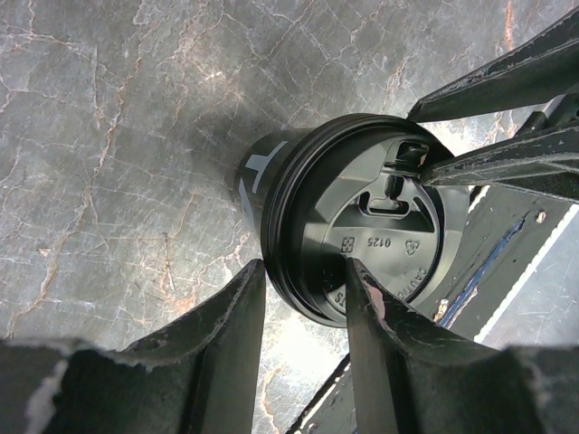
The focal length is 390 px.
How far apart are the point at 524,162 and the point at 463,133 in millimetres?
186

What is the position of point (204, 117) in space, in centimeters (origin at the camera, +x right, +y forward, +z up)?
(-4.5, 20.8, 5.2)

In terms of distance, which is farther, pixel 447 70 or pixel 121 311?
pixel 447 70

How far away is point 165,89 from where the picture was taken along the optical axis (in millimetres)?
197

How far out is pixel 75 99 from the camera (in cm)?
18.3

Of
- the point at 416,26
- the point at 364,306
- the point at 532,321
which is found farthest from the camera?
the point at 532,321

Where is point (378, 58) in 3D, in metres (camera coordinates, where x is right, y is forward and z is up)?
(0.056, 0.241, 0.099)

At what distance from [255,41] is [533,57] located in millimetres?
138

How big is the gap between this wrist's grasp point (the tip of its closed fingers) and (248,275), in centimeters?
3.2

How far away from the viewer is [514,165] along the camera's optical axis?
0.12 m

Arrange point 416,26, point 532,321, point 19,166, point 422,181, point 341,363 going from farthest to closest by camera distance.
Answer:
point 532,321
point 341,363
point 416,26
point 19,166
point 422,181

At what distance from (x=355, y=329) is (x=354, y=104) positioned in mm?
170

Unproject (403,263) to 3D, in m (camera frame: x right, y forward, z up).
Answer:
(0.046, 0.157, -0.019)

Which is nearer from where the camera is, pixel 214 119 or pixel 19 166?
pixel 19 166

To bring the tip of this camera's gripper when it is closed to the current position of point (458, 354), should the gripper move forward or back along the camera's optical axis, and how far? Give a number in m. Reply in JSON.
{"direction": "back", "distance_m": 0.086}

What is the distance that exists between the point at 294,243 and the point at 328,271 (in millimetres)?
19

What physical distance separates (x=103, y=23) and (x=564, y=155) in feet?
0.63

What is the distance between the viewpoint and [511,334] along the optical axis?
38.9 centimetres

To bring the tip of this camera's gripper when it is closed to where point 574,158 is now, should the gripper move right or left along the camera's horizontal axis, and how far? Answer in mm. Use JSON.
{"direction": "right", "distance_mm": 78}

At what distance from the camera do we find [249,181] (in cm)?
16.9

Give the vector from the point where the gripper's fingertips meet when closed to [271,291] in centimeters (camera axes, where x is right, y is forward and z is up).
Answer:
(-1.7, 10.8, -3.0)

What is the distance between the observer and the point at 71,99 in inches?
7.17

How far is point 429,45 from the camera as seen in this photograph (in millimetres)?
254

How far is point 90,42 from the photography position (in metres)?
0.18

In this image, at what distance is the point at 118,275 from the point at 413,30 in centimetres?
23.0

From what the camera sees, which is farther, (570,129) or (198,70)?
(198,70)

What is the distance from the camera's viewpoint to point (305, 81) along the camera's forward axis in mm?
226
